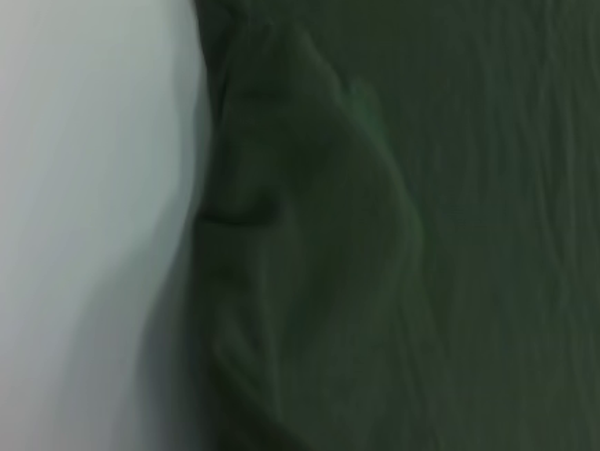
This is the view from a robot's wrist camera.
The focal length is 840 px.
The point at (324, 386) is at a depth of 0.25 metres.
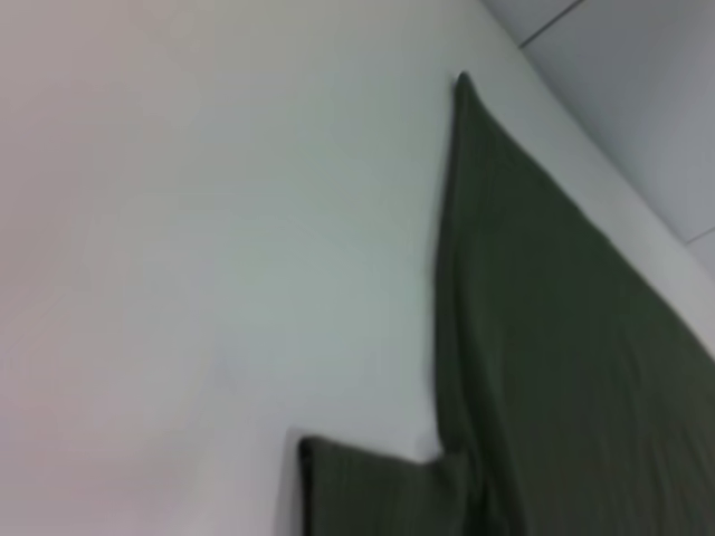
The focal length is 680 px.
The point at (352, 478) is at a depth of 0.27 metres.
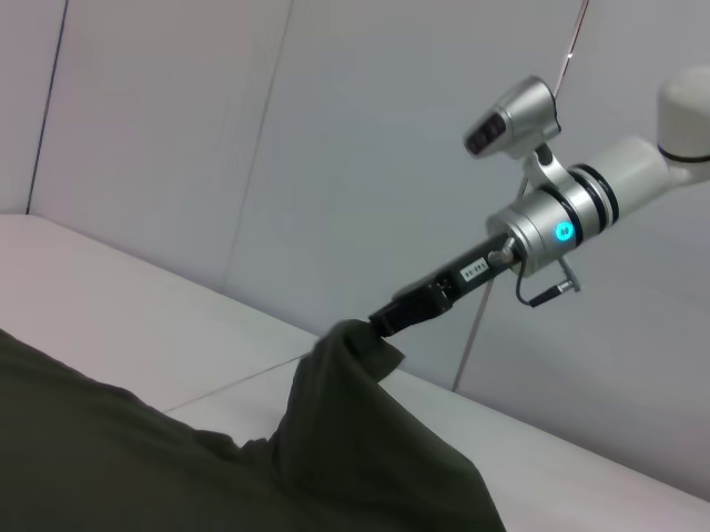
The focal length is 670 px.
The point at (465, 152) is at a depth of 0.83 metres.
